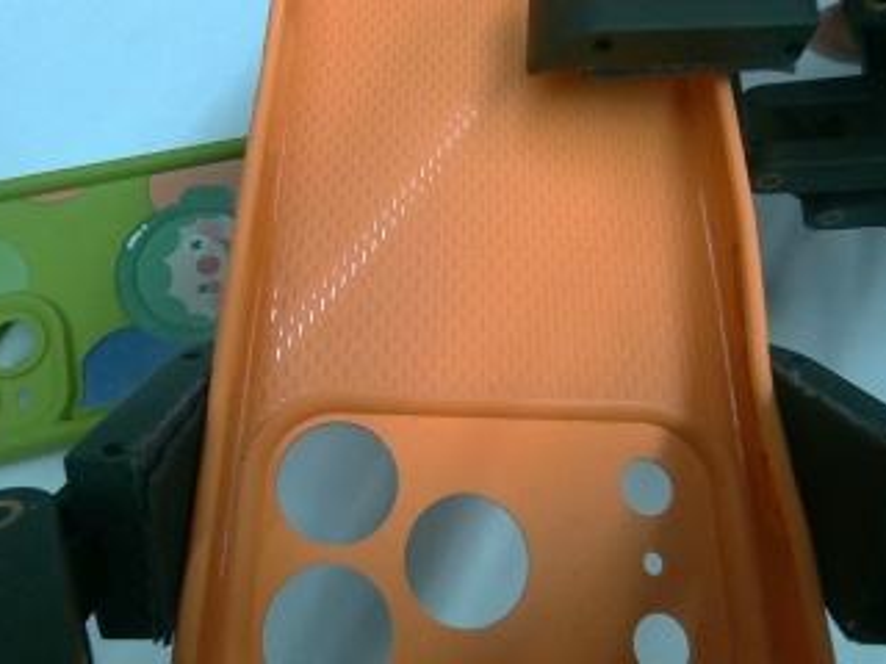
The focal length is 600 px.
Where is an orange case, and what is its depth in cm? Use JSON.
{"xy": [496, 294], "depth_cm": 8.3}
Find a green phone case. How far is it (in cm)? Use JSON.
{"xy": [59, 266], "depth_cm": 15.7}
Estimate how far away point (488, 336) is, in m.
0.08
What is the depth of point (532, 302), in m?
0.08
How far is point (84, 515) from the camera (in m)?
0.06
